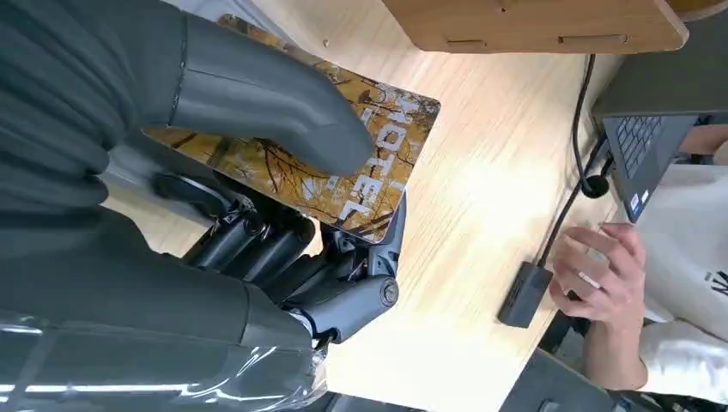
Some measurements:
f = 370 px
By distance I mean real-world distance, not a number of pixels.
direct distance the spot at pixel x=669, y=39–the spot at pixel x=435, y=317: 29.3 centimetres
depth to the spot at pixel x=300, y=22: 19.5 centimetres
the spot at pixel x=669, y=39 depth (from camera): 13.3 centimetres
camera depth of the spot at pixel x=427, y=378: 40.0 centimetres
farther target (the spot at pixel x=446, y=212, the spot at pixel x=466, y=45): The spot at pixel x=446, y=212
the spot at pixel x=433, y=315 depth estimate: 36.7 centimetres
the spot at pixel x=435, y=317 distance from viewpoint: 36.9 centimetres
